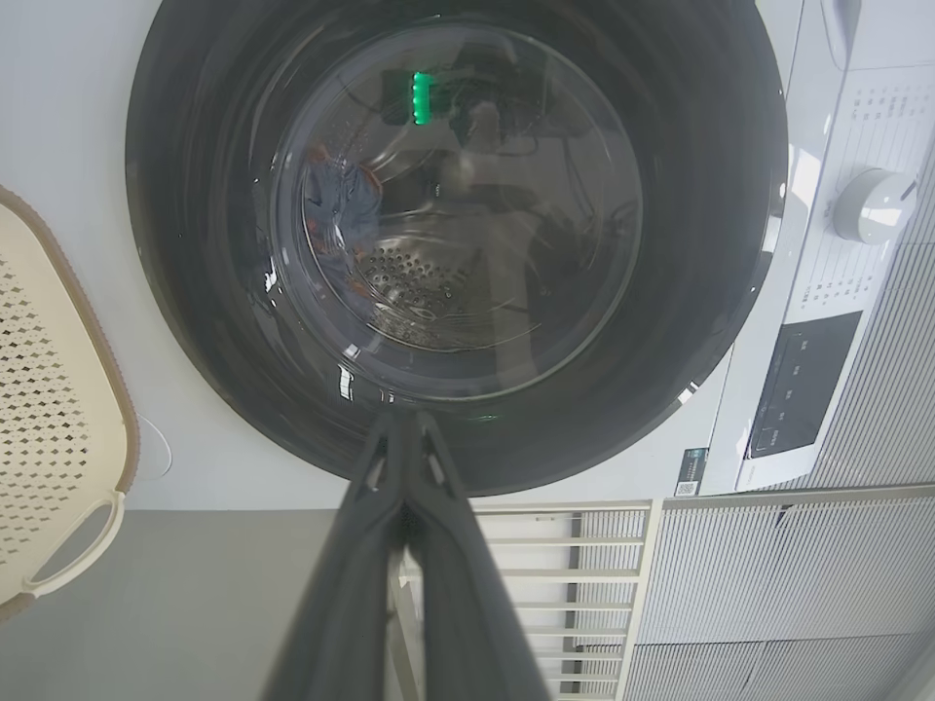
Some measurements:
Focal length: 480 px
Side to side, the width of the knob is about 2.2 inches.
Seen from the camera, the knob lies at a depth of 13.9 inches.
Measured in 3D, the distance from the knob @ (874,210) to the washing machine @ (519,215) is 10.7 inches.
